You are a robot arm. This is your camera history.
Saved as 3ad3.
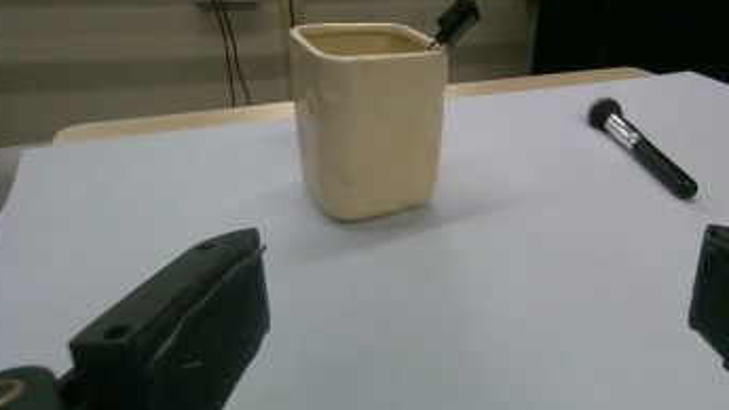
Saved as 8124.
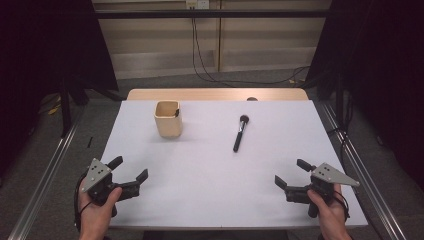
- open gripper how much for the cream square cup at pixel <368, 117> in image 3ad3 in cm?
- 9.0cm
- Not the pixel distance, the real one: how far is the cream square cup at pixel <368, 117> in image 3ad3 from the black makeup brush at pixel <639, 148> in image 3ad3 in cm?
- 26.6cm
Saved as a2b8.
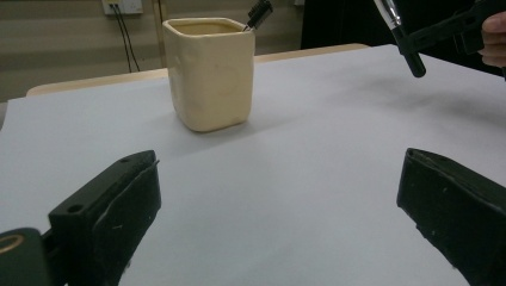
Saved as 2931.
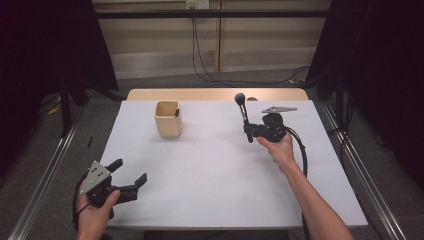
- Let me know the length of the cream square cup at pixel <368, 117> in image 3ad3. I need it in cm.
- 13.2cm
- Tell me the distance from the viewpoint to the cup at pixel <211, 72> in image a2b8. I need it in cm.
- 25.4cm
